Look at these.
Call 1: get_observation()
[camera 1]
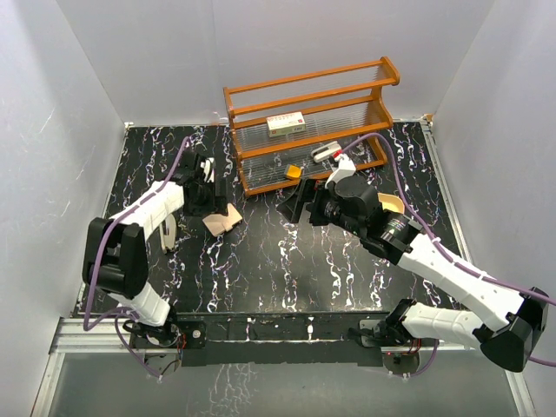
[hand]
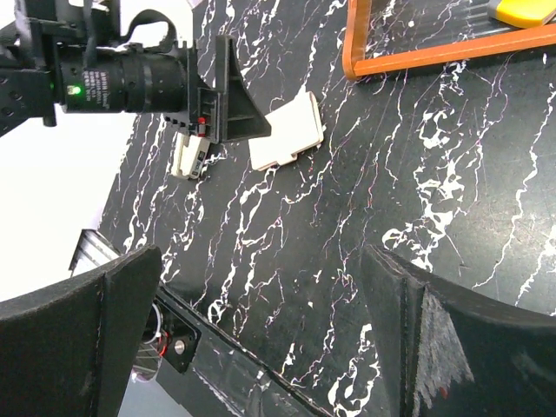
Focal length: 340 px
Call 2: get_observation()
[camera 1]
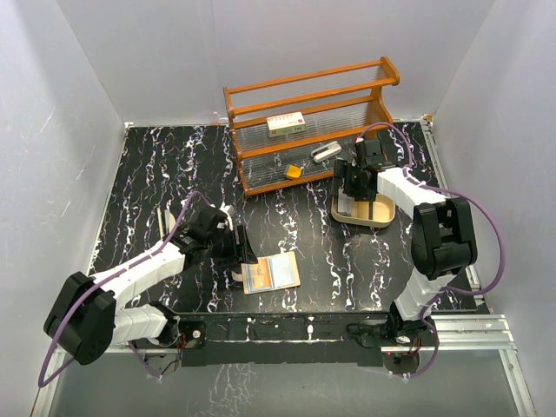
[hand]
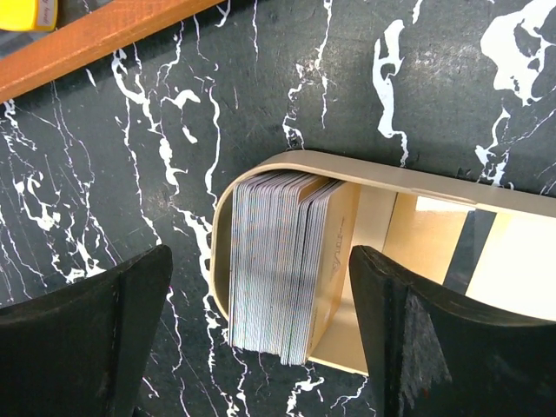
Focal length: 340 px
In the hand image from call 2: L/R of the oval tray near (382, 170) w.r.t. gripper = Right.
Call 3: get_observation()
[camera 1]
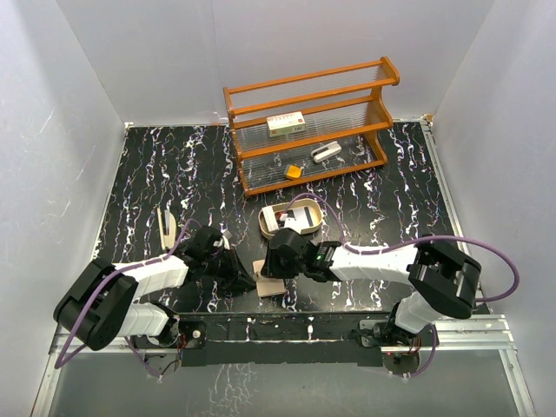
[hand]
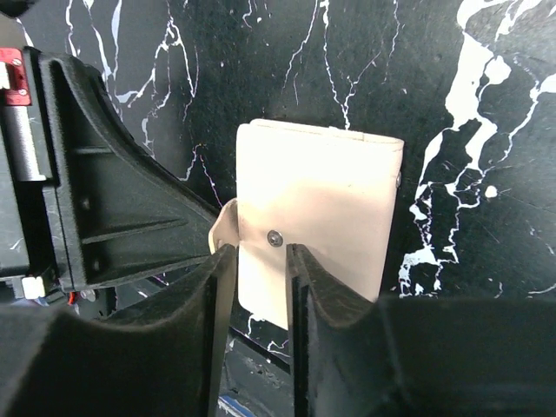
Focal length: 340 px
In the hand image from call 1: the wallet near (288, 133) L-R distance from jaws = 1.0 in right.
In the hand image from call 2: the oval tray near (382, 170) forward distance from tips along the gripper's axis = 1.1 in.
